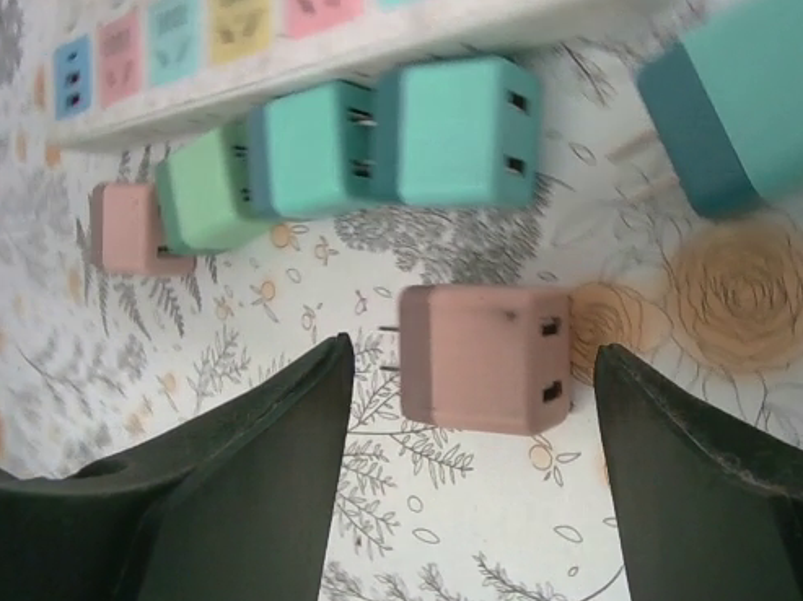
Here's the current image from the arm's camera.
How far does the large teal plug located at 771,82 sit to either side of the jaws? 6.1cm to the right to line up with the large teal plug located at 771,82.
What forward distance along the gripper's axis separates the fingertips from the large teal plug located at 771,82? About 3.3cm.
